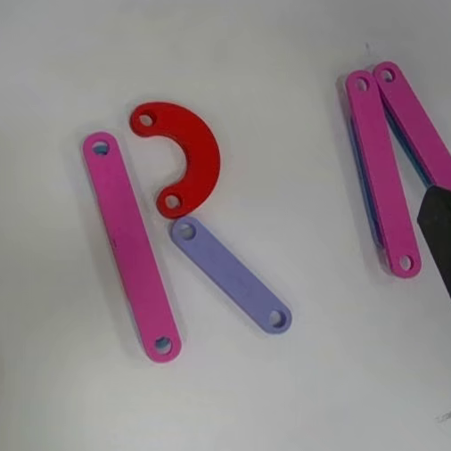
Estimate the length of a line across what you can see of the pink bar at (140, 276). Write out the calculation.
Actual span ≈ 13.2 cm
Edges: (95, 133), (167, 361)
Apparent span = √((167 - 95)² + (361 - 133)²) = 239 px
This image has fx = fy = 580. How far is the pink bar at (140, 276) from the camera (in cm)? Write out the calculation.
Depth = focal length × actual span / apparent span = 580 × 13.2 / 239 = 32.0 cm
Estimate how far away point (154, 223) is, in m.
0.329
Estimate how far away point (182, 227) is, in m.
0.329
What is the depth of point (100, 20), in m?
0.346
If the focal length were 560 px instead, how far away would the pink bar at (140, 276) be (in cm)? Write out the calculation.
Depth = focal length × actual span / apparent span = 560 × 13.2 / 239 = 30.9 cm
